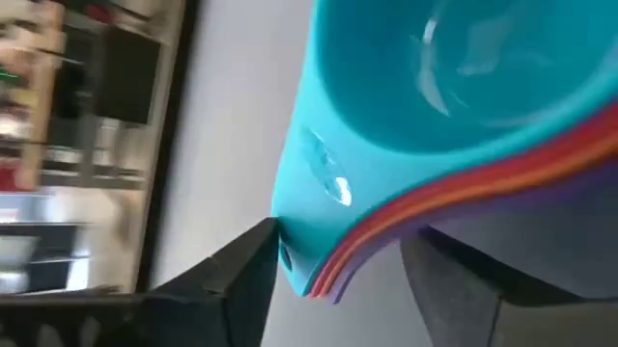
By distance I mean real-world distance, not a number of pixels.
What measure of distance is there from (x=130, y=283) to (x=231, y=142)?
0.191 metres

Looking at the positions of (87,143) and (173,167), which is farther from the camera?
(87,143)

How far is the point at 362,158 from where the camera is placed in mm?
76

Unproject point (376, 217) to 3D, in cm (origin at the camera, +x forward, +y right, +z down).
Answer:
(7.7, 1.6, 1.0)

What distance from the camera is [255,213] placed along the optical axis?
0.660 feet

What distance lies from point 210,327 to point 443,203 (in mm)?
52

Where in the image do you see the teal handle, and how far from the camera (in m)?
[290,253], 0.102 m

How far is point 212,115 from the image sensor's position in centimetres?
25.7

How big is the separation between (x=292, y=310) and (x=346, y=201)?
111 mm

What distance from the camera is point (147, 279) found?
0.306 metres

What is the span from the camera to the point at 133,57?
2.396 m

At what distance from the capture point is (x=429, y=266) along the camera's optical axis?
0.085 metres

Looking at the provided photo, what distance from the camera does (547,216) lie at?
0.313 ft

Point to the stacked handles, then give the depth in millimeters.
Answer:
(319, 275), 95 millimeters

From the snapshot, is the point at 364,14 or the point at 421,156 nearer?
the point at 421,156

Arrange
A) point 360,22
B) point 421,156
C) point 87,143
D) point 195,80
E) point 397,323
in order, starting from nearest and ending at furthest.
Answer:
point 421,156 < point 360,22 < point 397,323 < point 195,80 < point 87,143

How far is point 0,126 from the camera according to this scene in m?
1.919

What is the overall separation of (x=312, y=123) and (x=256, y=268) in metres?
0.041

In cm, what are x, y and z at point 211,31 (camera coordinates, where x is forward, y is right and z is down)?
(27.6, -8.9, -12.9)
